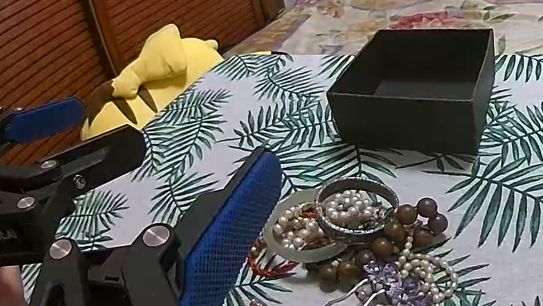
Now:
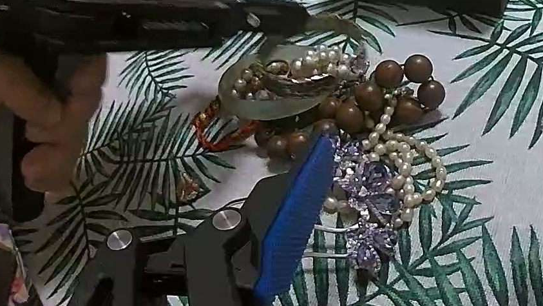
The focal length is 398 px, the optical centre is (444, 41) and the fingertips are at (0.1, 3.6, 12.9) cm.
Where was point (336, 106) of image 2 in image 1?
[371, 240]
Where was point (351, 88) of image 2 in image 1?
[381, 227]
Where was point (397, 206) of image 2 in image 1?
[429, 303]
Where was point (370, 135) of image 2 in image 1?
[399, 258]
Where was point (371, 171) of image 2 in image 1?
[407, 282]
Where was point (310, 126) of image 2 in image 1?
[350, 255]
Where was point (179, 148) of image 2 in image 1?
[235, 278]
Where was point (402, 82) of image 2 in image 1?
[416, 218]
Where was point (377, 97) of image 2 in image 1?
[401, 231]
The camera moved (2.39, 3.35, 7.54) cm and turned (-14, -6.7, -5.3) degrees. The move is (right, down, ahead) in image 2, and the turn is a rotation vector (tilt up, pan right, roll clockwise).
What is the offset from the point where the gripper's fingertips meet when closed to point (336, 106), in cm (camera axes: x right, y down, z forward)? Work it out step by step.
Same point in image 1: (371, 240)
Lens distortion: too large to triangulate
Depth by eye ≈ 18.1 cm
Right of the camera ≈ -5.1 cm
Down from the camera ≈ 3.1 cm
Offset = (right, down, depth) - fingertips = (-5.1, 3.1, 18.1) - (0.1, 3.6, 12.9) = (-5.2, -0.5, 5.2) cm
Is that point where the fingertips would close? no
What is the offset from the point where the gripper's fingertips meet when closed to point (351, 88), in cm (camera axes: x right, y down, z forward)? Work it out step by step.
Same point in image 1: (381, 227)
Lens distortion: too large to triangulate
Depth by eye ≈ 18.8 cm
Right of the camera = (x - centre x) × depth / focal length = (351 - 444) × 18.8 / 398 = -4.4 cm
Down from the camera = (y - centre y) × depth / focal length = (88 - 41) × 18.8 / 398 = 2.2 cm
Offset = (right, down, depth) - fingertips = (-4.4, 2.2, 18.8) - (0.1, 3.6, 12.9) = (-4.5, -1.4, 5.9) cm
Is that point where the fingertips would close? no
